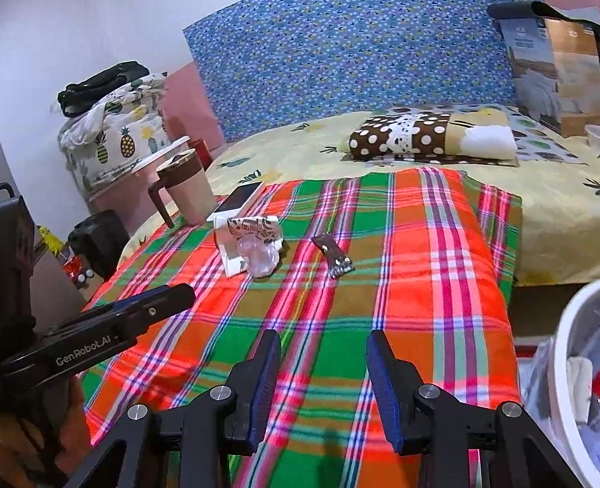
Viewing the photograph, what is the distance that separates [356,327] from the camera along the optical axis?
22.6cm

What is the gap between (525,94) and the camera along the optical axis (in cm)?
84.3

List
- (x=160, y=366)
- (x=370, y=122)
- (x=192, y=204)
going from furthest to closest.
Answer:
1. (x=370, y=122)
2. (x=192, y=204)
3. (x=160, y=366)

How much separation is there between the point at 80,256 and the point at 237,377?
1.34m

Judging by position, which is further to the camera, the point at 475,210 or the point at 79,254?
the point at 79,254

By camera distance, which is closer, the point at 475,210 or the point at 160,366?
the point at 160,366

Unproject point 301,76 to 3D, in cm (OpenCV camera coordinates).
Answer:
(-0.4, -85.2, 126.2)

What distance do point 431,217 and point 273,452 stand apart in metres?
0.29

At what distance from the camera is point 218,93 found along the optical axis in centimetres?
140.6

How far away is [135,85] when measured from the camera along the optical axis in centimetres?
94.1

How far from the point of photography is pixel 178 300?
0.17 m

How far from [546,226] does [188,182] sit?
69.1cm

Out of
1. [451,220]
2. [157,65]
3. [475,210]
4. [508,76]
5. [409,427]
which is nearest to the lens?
[409,427]

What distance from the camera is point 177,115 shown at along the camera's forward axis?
1498 millimetres

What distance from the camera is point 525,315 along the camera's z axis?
1.713ft

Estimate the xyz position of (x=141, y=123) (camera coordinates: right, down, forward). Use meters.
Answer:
(-0.687, -0.531, 1.005)

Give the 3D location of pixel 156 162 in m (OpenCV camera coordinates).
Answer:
(-0.609, -0.353, 1.063)

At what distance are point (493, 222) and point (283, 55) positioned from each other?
1.29 m

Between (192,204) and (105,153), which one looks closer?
(192,204)

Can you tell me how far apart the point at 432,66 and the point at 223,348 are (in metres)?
1.42

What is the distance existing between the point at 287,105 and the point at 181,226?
1.10 meters

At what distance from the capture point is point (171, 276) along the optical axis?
1.277 ft

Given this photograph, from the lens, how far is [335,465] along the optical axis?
0.447 feet
